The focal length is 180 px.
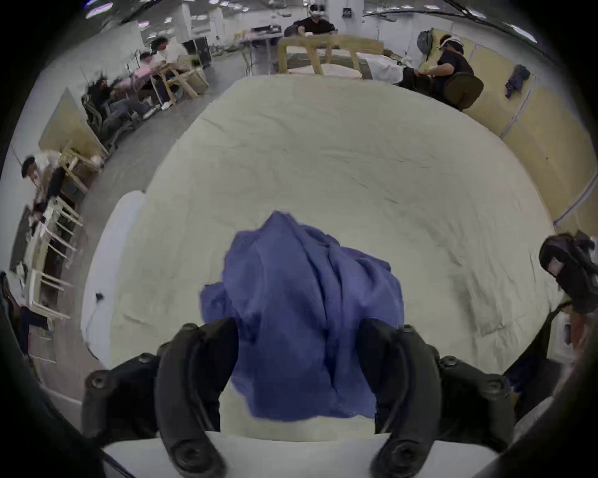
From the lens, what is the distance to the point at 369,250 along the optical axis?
0.223 metres

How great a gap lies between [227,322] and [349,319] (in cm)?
9.4

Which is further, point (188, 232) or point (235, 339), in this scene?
point (188, 232)

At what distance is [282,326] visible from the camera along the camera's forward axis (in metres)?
0.120

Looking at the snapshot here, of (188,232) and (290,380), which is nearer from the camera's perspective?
(290,380)

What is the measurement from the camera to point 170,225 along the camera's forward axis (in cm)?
23.5

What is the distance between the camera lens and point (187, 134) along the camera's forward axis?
0.352m

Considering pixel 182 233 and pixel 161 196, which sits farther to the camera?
pixel 161 196

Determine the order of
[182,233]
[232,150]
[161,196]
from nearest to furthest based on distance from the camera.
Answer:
[182,233] → [161,196] → [232,150]

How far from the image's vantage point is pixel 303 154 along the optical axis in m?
0.299

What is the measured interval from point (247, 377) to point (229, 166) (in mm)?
314

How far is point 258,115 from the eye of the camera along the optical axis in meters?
0.371

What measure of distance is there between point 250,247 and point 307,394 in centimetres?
13.7

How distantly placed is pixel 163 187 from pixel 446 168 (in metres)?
0.621

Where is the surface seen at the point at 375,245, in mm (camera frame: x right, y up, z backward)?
(103, -7, -226)

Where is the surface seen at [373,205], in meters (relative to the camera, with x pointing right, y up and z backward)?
(0.113, 0.053, -0.253)

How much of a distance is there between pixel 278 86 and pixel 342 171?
50.4cm

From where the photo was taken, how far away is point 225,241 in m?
0.225

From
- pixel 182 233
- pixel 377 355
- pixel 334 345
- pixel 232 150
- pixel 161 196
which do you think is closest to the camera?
pixel 377 355

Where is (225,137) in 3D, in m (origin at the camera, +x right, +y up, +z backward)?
(-0.164, 0.227, -0.330)

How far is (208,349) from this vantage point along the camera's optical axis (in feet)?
0.284

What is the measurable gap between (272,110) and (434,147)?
443 mm

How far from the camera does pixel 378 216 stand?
0.245 meters
